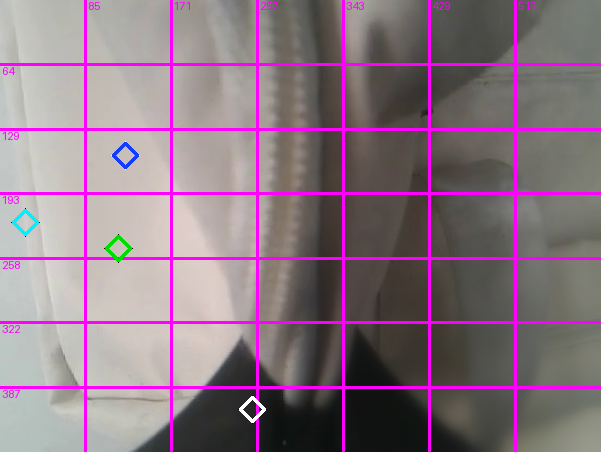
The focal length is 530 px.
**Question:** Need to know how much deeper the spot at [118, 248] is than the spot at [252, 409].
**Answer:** approx. 15.4cm

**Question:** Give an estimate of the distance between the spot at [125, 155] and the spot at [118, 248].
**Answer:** approx. 4.0cm

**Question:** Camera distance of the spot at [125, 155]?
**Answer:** approx. 22.9cm

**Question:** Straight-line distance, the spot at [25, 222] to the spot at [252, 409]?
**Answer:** approx. 20.0cm

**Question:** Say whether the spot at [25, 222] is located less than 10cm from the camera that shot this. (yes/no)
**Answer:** no

